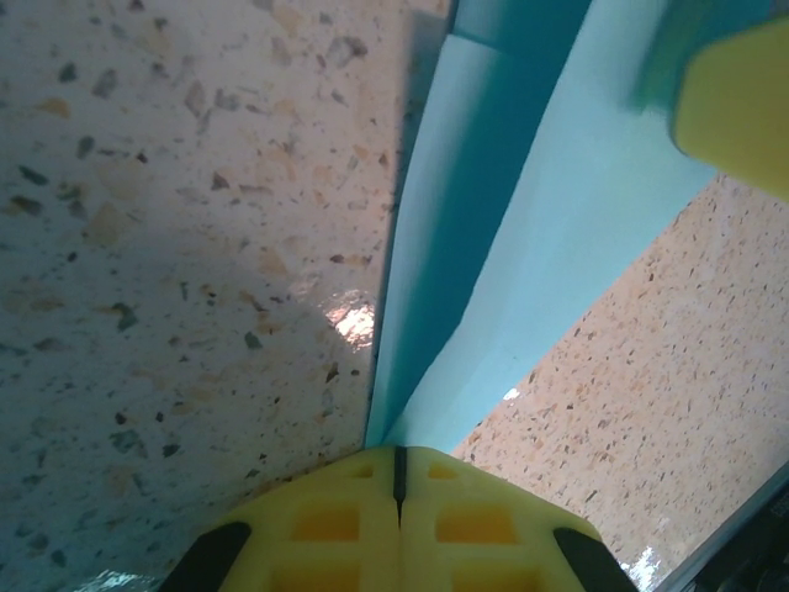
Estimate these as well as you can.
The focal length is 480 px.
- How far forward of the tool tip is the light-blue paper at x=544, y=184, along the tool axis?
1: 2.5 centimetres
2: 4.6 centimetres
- 1: 2.5 centimetres
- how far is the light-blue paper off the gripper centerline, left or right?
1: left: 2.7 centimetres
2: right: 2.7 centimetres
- 2: right: 2.7 centimetres
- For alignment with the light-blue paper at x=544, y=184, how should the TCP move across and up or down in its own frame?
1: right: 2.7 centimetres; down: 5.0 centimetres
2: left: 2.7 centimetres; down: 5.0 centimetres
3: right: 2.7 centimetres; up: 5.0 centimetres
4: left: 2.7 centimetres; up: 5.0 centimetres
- 3: right: 2.7 centimetres; up: 5.0 centimetres
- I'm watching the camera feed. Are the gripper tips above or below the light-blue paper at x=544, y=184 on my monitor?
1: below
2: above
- 1: below
